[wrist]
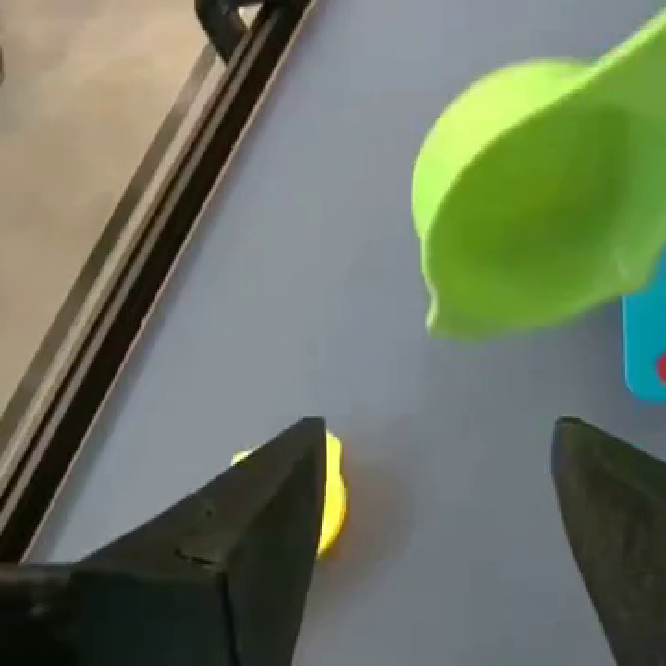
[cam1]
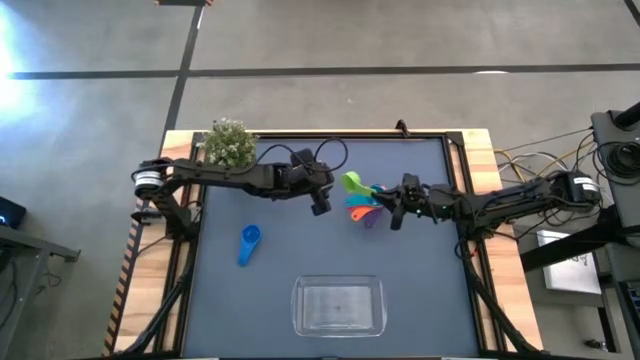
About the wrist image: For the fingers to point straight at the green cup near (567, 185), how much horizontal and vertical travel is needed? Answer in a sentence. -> To line the gripper up with the green cup near (567, 185), it should move 0.03 m to the right and 0.04 m up.
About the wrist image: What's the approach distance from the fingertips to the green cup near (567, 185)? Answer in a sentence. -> The along-axis distance from the fingertips to the green cup near (567, 185) works out to 0.04 m.
